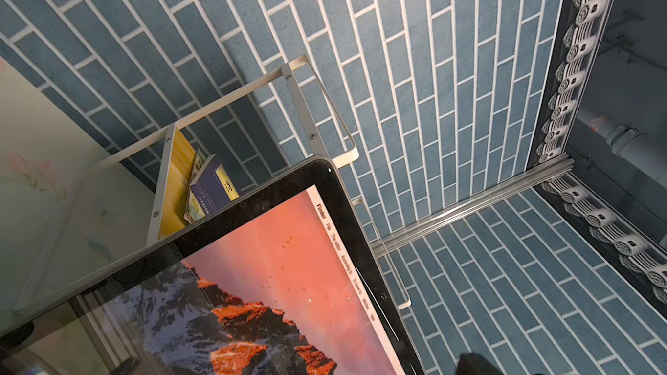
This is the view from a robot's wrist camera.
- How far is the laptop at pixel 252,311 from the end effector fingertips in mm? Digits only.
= 110
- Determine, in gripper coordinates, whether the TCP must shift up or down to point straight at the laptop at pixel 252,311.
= down
